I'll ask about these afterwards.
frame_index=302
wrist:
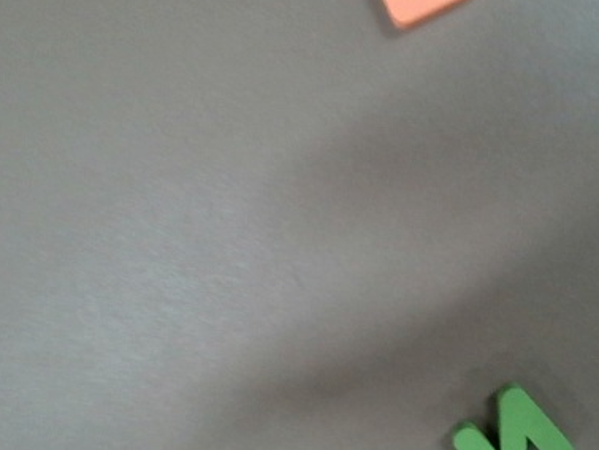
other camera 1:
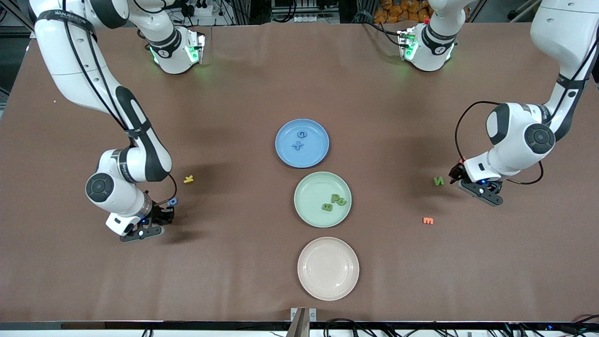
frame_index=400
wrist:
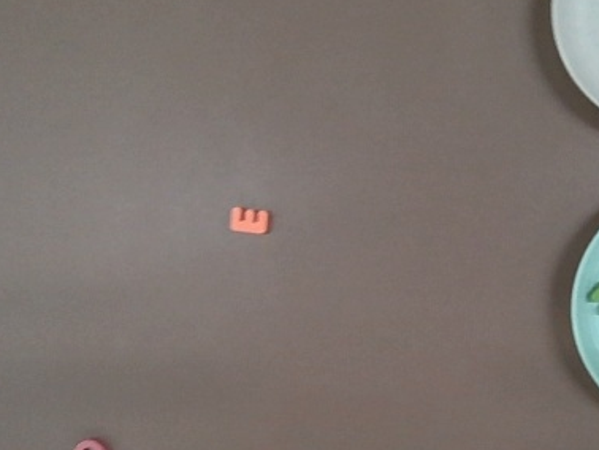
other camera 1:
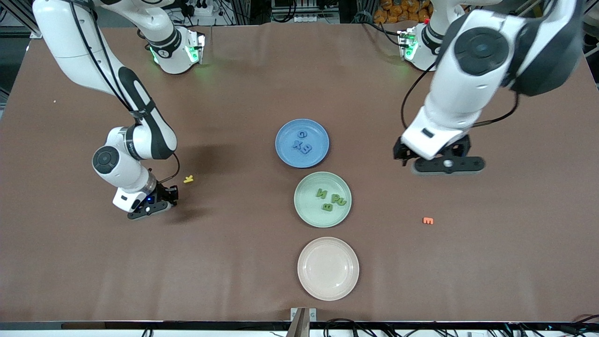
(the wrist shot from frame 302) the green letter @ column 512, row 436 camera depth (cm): 19.4
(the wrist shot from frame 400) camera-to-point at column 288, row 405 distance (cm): 53.4
